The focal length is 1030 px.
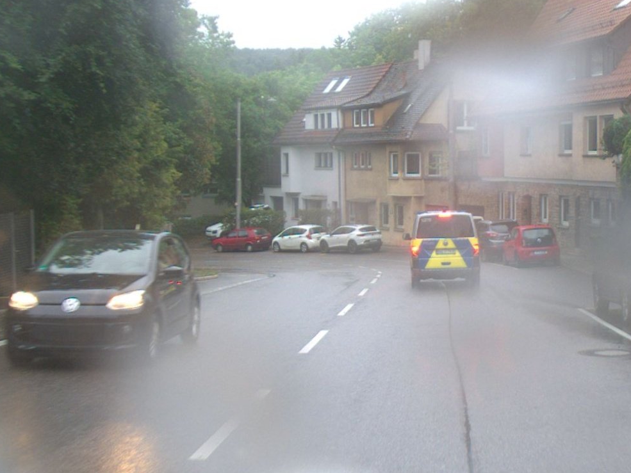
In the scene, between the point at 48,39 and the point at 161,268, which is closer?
the point at 161,268

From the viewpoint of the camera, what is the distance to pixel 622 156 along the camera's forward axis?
3172cm

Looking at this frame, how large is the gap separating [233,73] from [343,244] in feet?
77.7

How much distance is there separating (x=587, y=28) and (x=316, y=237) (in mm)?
23762

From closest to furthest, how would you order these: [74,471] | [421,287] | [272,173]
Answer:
[74,471], [421,287], [272,173]

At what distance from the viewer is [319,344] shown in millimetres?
14194

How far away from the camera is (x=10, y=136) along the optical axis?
19.9m

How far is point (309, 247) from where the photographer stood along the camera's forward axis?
60.9m

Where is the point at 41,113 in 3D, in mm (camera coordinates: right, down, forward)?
(-4964, -2139, 19386)

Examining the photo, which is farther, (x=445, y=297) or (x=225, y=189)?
(x=225, y=189)

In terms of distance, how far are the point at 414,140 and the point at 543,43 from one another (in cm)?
1251

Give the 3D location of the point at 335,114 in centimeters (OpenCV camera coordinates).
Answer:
(130, -740, 6588)

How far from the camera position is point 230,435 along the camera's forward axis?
781cm

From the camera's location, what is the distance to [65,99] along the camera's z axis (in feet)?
62.7

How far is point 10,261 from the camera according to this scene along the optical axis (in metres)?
24.1

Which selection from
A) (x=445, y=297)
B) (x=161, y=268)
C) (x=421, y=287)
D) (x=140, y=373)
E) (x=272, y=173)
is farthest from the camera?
(x=272, y=173)

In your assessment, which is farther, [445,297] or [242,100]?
[242,100]

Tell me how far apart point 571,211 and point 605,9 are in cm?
823

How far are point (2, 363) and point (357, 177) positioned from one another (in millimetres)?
52151

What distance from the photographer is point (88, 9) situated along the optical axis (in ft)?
67.7

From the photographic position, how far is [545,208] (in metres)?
45.9

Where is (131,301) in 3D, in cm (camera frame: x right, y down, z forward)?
(-207, 70, 1197)

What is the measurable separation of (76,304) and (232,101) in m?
65.5
